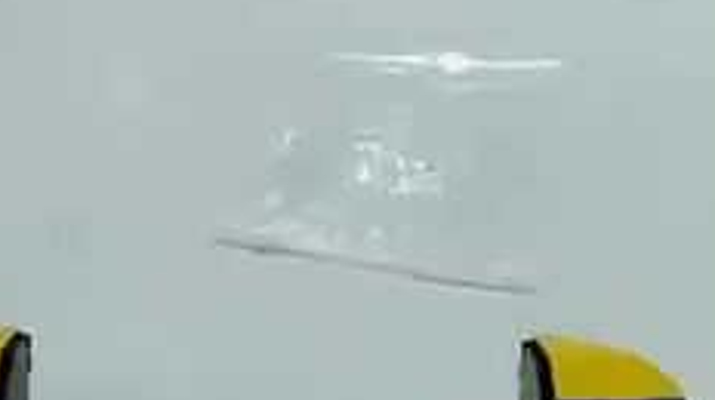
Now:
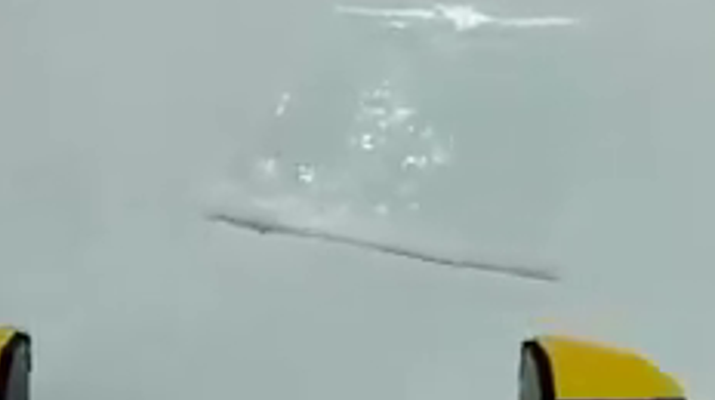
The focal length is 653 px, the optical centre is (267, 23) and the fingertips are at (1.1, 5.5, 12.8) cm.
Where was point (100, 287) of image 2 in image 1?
[106, 301]
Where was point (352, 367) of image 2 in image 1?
[352, 374]
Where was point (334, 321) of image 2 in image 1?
[334, 332]
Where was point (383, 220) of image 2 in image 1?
[382, 243]
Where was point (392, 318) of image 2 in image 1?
[390, 330]
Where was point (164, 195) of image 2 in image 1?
[172, 221]
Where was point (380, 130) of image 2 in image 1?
[376, 164]
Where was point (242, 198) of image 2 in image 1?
[244, 224]
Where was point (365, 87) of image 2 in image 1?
[360, 124]
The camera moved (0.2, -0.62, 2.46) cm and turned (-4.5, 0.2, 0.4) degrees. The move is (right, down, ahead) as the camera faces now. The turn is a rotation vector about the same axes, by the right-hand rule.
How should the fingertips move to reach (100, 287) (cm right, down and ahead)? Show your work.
Match in image 1: (106, 301)
Lens distortion: too large to triangulate
Depth ≈ 28.1 cm
Right of the camera ≈ -7.9 cm
Down from the camera ≈ 12.4 cm
From the fingertips = (right, down, depth) − fingertips = (-7.9, 12.4, 28.1) − (1.1, 5.5, 12.8) = (-9.0, 6.9, 15.3) cm
If I closed now, would that point be between the fingertips? no
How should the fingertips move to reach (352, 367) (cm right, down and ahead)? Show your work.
Match in image 1: (352, 374)
Lens distortion: too large to triangulate
Depth ≈ 22.7 cm
Right of the camera ≈ 3.3 cm
Down from the camera ≈ 13.4 cm
From the fingertips = (right, down, depth) − fingertips = (3.3, 13.4, 22.7) − (1.1, 5.5, 12.8) = (2.2, 7.9, 9.9) cm
If I closed now, would that point be between the fingertips? no
